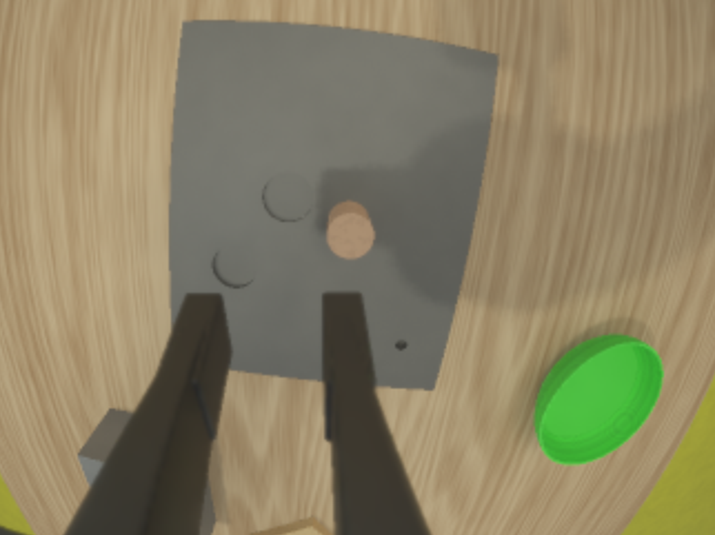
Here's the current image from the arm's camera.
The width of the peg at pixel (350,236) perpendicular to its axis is 2 cm.
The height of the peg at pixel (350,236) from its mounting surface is 3 cm.
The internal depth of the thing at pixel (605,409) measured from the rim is 2 cm.
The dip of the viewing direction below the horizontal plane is 71 degrees.
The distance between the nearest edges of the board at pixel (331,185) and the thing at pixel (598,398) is 7 cm.
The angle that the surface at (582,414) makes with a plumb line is 90 degrees.
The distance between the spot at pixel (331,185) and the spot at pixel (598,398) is 23 cm.
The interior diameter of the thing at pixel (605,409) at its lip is 9 cm.
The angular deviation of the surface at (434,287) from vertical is 90 degrees.
